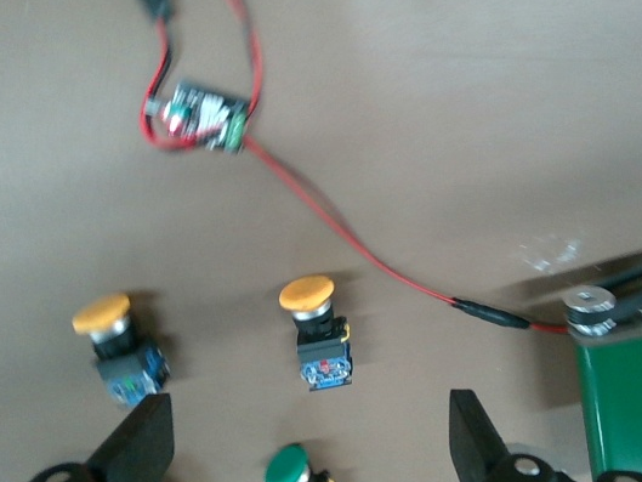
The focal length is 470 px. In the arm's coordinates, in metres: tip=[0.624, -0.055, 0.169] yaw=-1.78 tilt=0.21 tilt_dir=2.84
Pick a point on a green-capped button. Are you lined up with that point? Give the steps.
Green-capped button: at (291, 469)
Spot straight below the gripper: (333, 235)
Gap right in the picture ≈ -0.036 m
Gap up in the picture ≈ -0.182 m
Picture right, in the arm's axes = (cos(yaw), sin(yaw)) = (cos(-1.78), sin(-1.78)) = (-0.208, -0.978)
Picture up, in the arm's axes = (-sin(yaw), cos(yaw)) = (0.978, -0.208)
Move = gap right × picture right + gap up × picture up = -0.036 × (-0.208, -0.978) + (-0.182) × (0.978, -0.208) = (-0.171, 0.073) m
Target = tip + move = (0.624, -0.055) + (-0.171, 0.073) = (0.453, 0.018) m
Distance to move = √((-0.171)² + 0.073²) = 0.186 m
Lined up (within 0.02 m)? 0.186 ≥ 0.02, so no
